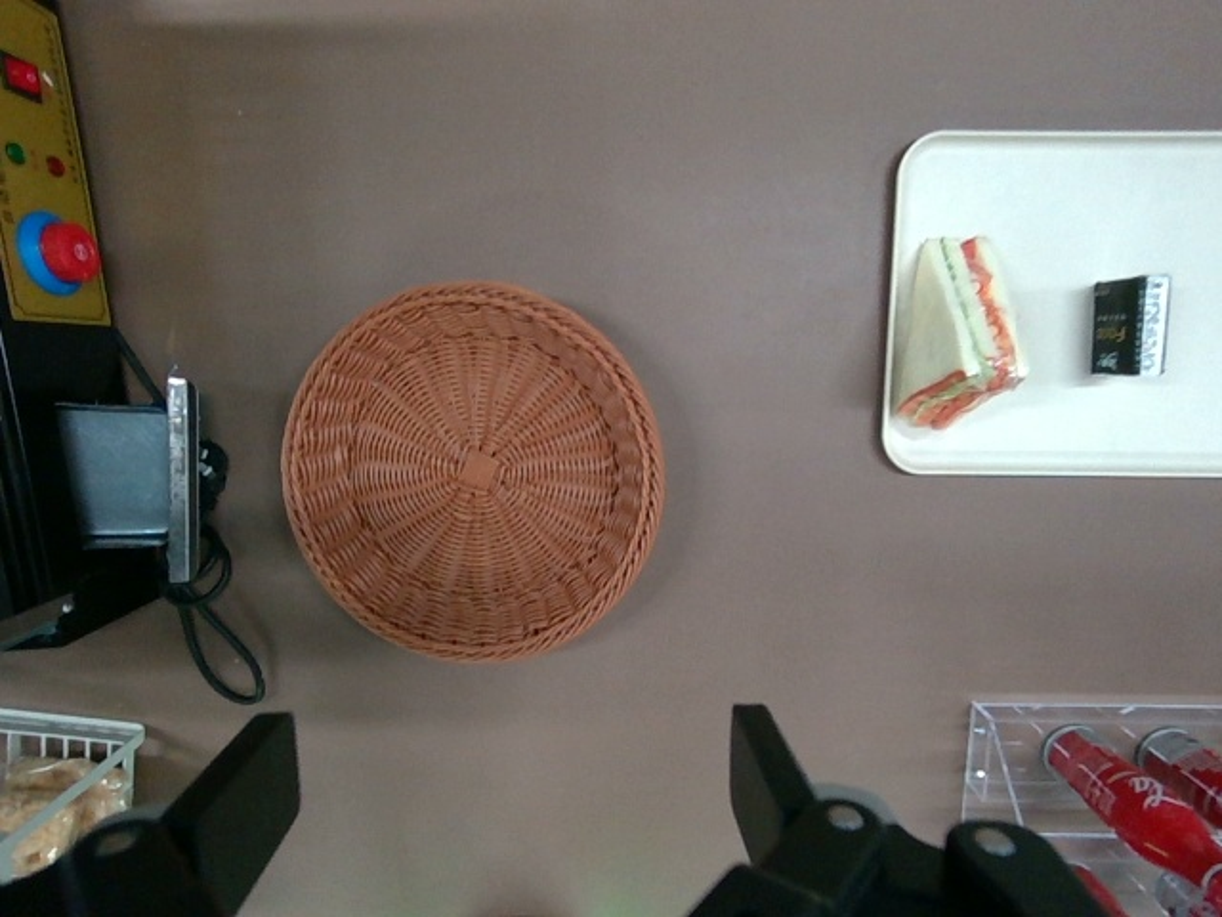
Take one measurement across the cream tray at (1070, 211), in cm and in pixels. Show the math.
Physical span: about 27.0 cm
Edges: (1051, 132), (1051, 476)
Apparent span = 476 - 132 = 344 px
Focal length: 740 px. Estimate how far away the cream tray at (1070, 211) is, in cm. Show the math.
Distance = focal length * physical span / apparent span = 740 * 27.0 / 344 = 58.1 cm
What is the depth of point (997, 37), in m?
0.56
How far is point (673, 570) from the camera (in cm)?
62.9
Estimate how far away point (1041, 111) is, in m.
0.57
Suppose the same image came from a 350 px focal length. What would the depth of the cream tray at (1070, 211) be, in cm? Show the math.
Distance = focal length * physical span / apparent span = 350 * 27.0 / 344 = 27.5 cm
